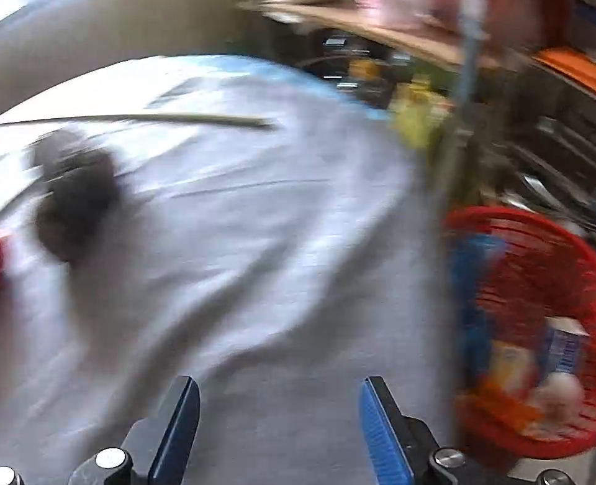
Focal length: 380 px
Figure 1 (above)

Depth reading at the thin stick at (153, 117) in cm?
Around 39.7 cm.
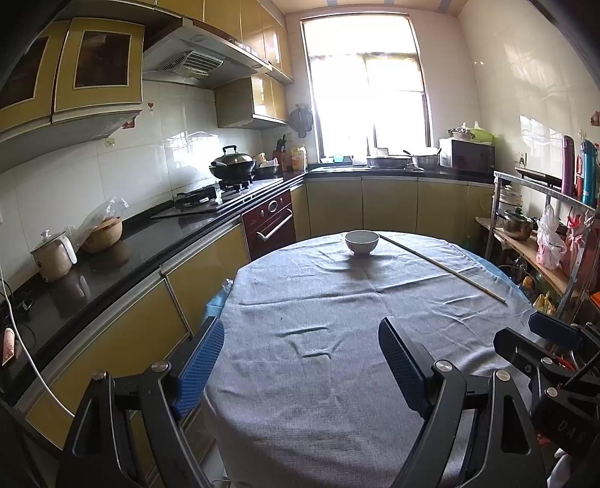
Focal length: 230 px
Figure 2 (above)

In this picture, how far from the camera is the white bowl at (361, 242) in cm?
Maybe 68.9 cm.
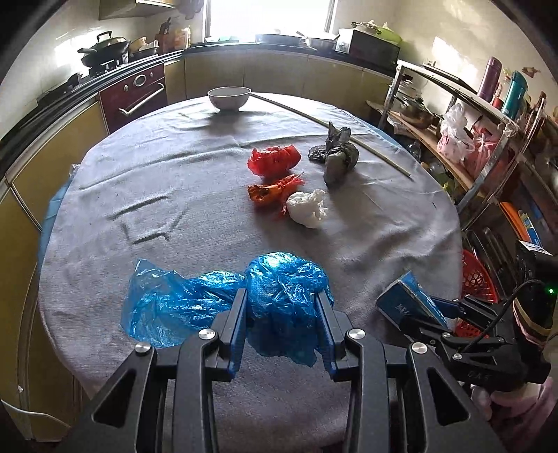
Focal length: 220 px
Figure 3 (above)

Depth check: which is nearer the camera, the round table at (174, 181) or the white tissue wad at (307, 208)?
That would be the white tissue wad.
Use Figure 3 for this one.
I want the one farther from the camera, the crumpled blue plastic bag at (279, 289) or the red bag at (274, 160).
My answer is the red bag.
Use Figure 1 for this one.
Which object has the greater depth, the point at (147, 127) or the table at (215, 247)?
Looks like the point at (147, 127).
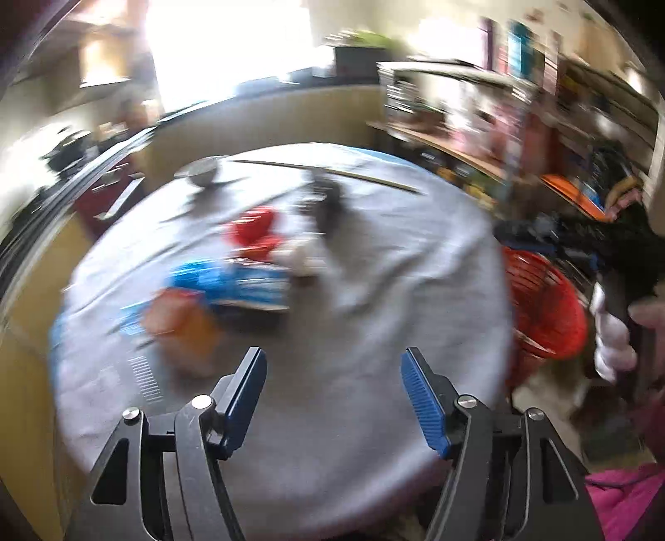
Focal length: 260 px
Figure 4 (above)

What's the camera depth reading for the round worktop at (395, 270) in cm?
I'd say 30.6 cm.
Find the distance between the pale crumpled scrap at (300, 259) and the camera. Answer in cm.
Somewhere near 28.8 cm.
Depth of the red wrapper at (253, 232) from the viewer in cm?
Roughly 33.3 cm from the viewpoint.
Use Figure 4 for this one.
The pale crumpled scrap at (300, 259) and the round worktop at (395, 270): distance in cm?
Approximately 11.6 cm.
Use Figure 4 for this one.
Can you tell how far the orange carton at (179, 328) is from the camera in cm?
The depth is 18.2 cm.
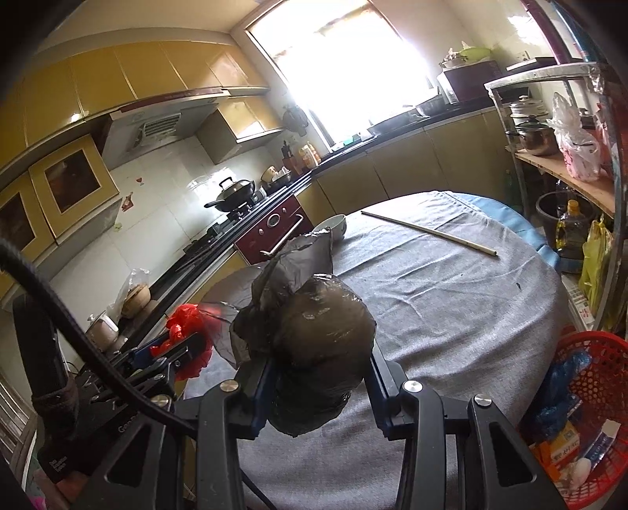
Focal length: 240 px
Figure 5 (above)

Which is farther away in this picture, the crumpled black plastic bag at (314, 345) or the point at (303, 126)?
That's the point at (303, 126).
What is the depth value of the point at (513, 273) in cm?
It's about 26.3 cm away.
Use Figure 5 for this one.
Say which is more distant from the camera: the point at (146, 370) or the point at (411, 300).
The point at (411, 300) sits farther back.
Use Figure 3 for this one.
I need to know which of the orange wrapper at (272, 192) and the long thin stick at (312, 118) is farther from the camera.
The long thin stick is more distant.
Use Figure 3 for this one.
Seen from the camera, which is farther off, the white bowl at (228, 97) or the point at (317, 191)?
The white bowl at (228, 97) is more distant.
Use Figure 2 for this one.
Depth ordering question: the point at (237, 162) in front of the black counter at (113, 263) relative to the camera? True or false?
false
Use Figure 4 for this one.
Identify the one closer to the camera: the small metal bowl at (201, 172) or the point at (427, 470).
The point at (427, 470) sits closer.
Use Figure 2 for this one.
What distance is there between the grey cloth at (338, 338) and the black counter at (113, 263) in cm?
Just about 60.9 cm.
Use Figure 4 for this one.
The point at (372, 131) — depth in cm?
Maybe 147.8 cm.
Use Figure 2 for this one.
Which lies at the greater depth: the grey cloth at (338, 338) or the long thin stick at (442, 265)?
The long thin stick is farther.
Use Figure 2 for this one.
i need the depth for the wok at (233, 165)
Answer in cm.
The camera is 119.2 cm from the wok at (233, 165).
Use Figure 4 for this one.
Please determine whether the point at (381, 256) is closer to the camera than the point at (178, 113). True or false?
true
